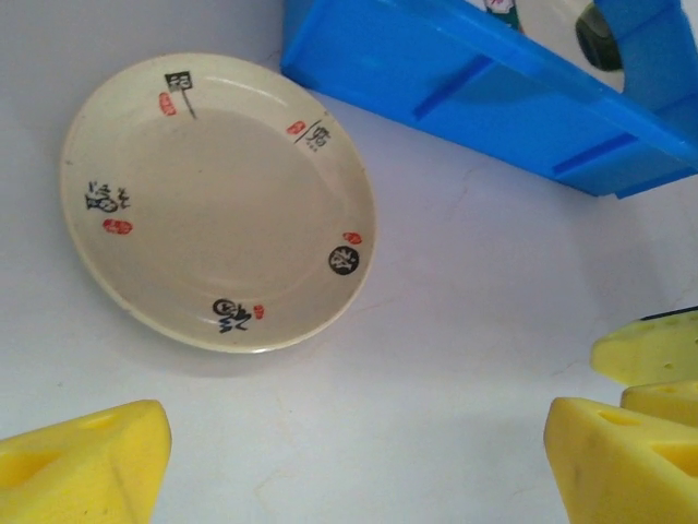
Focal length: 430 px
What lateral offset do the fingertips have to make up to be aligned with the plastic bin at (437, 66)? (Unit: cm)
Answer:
Something like 4.6 cm to the right.
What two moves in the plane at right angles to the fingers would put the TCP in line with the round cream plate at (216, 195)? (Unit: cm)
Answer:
Jog 6.9 cm to the left and 0.9 cm up.
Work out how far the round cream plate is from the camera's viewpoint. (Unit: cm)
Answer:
Depth: 21.4 cm.
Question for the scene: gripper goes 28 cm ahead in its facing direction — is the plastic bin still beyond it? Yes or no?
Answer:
no
